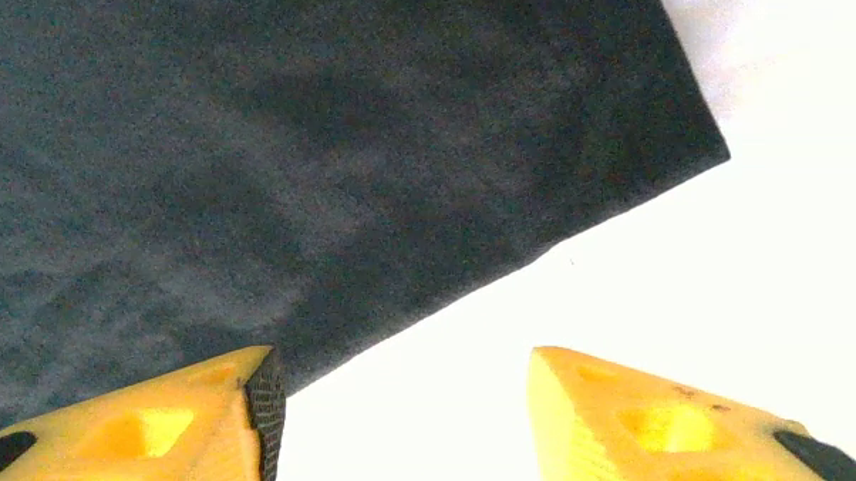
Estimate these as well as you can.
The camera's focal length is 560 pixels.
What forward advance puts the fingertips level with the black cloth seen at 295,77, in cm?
6.5 cm
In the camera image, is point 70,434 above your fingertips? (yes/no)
no
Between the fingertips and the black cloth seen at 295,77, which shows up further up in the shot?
the black cloth seen at 295,77
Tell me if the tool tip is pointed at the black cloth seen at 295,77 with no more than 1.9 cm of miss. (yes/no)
no
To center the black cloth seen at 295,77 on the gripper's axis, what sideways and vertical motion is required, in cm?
2.7 cm left / 3.1 cm up
